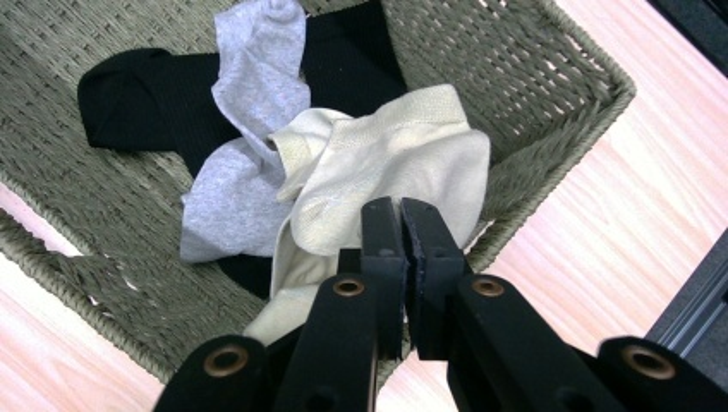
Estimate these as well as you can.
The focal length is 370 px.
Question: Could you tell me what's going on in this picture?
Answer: A black robotic gripper is positioned over a woven basket containing black, light gray and cream socks, on a pale wood-grain surface.

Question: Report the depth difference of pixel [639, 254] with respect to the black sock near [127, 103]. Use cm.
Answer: Along the viewing axis, pixel [639, 254] lies beyond the black sock near [127, 103] by 6 centimeters.

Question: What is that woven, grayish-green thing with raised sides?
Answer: A basket

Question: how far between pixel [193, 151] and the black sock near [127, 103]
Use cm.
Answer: The vector from pixel [193, 151] to the black sock near [127, 103] has a length of 6 centimeters.

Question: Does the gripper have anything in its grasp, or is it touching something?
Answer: Nothing clearly held; its jaws look closed

